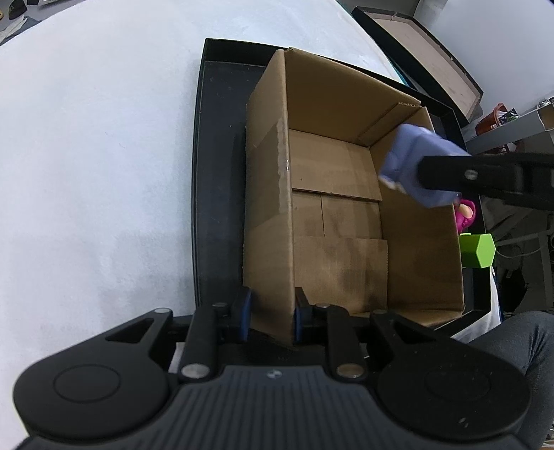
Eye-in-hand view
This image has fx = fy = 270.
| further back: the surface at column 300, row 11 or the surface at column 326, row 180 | the surface at column 300, row 11 |
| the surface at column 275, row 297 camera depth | 13.4 centimetres |
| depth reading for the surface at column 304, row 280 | 21.5 centimetres |
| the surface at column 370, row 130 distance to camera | 24.7 centimetres |
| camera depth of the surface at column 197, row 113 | 21.8 centimetres |
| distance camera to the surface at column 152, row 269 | 19.7 centimetres |
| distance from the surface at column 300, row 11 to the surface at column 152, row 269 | 44.7 centimetres |
